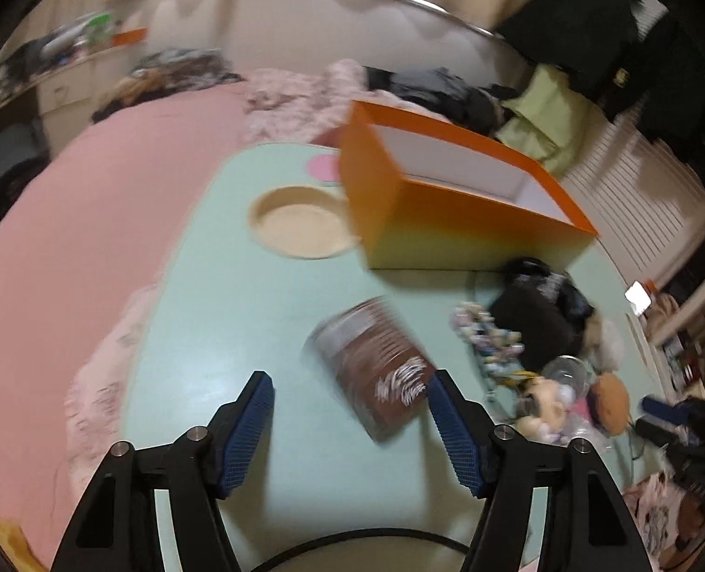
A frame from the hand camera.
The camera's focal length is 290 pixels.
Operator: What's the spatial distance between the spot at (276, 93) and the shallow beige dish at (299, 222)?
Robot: 31.9 inches
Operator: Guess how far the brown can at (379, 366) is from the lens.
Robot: 4.5 inches
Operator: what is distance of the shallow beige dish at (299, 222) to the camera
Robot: 7.7 inches
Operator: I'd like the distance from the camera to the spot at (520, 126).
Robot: 34.8 inches
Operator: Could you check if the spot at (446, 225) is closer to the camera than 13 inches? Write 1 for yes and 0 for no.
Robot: 1
